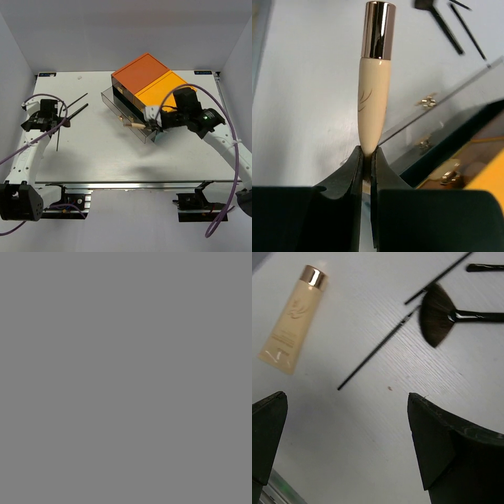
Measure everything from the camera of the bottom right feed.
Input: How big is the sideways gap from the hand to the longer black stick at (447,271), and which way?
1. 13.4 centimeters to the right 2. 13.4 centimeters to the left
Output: 1
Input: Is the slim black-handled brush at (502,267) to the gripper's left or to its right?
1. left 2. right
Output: 2
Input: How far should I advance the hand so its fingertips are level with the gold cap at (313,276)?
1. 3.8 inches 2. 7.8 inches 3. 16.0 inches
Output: 2
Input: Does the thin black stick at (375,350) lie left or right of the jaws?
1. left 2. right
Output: 2
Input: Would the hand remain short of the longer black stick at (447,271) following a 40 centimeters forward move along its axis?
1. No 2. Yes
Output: 1
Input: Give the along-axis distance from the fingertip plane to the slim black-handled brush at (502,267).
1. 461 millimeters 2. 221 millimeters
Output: 2
